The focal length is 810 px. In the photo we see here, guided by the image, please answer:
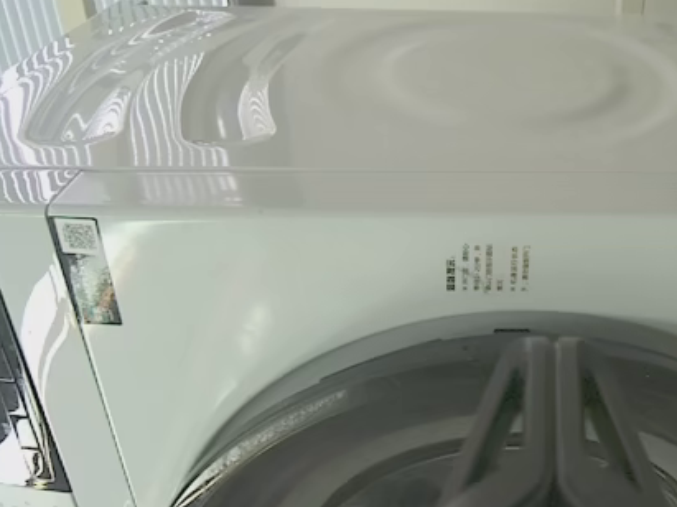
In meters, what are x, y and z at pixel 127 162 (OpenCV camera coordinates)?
(-0.119, -0.052, 0.511)

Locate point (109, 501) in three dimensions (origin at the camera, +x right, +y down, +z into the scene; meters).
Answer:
(-0.146, 0.162, 0.563)

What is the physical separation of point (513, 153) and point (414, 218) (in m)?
0.101

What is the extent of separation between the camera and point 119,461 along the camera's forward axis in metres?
0.544

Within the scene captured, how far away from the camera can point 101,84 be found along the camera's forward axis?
25.18 inches

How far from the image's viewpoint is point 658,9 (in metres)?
1.302

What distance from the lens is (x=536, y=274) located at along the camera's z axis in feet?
1.452

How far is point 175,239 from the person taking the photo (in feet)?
1.519

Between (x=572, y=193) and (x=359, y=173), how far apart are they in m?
0.126

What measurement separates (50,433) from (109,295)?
11.6cm

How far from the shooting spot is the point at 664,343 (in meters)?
0.434

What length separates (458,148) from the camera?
512 mm

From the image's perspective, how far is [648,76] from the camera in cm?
60.8

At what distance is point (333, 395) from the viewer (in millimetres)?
457

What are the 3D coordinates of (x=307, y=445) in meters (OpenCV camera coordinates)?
(-0.018, 0.111, 0.475)

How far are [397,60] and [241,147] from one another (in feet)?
0.648
